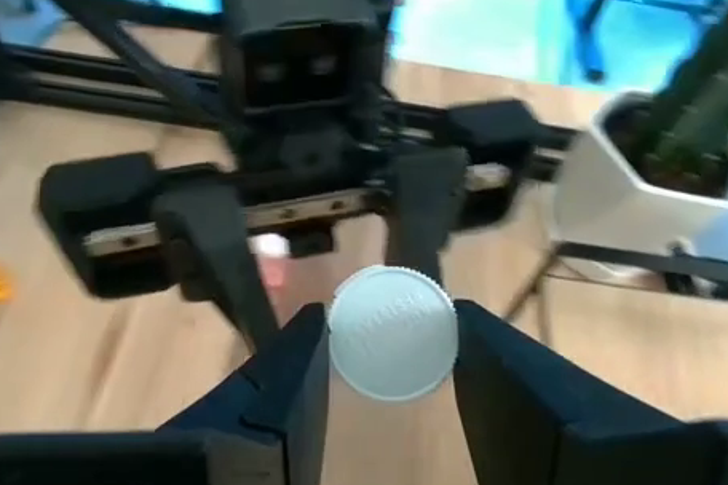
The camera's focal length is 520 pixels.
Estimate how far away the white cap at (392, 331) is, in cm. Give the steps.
Real size ≈ 2.6 cm
Edge pixels: (392, 267), (392, 401)
Size in pixels = 401 − 267 = 134 px
Depth = focal length × real size / size in pixels = 520 × 2.6 / 134 = 10.1 cm
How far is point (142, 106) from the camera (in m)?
0.567
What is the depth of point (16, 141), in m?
0.536
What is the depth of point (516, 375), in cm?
7.2
